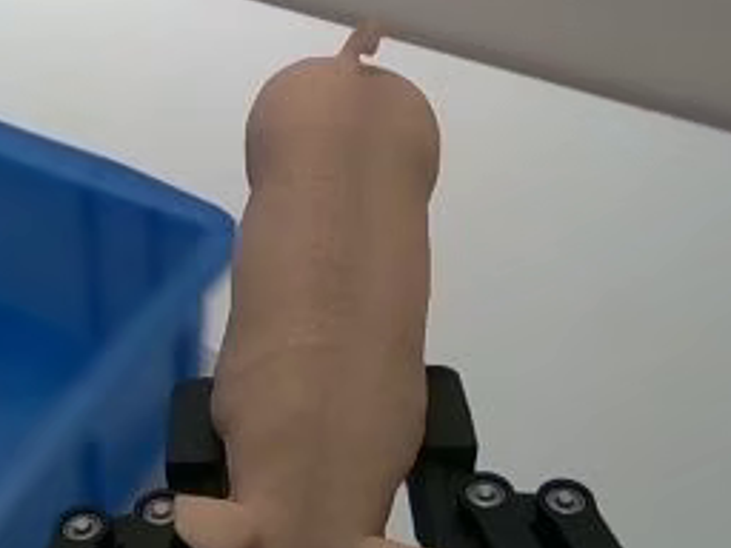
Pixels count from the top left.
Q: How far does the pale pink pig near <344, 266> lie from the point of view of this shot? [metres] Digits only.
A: 0.161
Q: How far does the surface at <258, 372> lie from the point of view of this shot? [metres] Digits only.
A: 0.159
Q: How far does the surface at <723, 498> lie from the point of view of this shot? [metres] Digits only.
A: 0.357
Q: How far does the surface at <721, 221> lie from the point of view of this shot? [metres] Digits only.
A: 0.458
